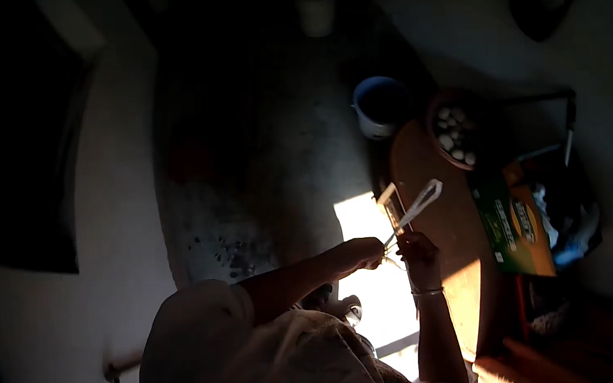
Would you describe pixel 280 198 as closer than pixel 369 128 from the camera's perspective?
No

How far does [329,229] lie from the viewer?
1.350 meters

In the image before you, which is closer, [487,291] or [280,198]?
[487,291]

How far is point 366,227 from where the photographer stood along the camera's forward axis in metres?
1.306

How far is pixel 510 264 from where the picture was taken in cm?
62.0

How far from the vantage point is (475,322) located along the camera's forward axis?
680 mm

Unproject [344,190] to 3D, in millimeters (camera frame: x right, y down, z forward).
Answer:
(210, -7, 1387)

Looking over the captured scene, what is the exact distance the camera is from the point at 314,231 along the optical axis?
1.352m

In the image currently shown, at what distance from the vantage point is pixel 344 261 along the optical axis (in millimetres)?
434

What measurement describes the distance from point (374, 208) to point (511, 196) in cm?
79.4

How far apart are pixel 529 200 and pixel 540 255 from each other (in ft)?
0.527

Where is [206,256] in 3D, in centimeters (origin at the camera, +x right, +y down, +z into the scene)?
(-59.8, 36.6, 137.1)

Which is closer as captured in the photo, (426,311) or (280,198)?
(426,311)

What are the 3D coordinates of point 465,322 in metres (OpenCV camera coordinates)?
(0.554, 0.473, 0.683)

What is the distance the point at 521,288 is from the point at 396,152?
0.705 metres

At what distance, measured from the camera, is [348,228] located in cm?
133.7

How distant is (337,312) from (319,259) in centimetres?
88.5

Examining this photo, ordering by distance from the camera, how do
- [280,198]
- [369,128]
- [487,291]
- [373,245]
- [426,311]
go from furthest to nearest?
[280,198]
[369,128]
[487,291]
[373,245]
[426,311]

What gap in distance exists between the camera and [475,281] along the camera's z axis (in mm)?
726

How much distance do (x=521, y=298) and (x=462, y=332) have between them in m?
0.259

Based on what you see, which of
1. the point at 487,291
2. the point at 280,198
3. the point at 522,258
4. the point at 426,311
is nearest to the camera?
the point at 426,311

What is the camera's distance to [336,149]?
1.418 m

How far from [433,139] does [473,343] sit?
79.0 cm
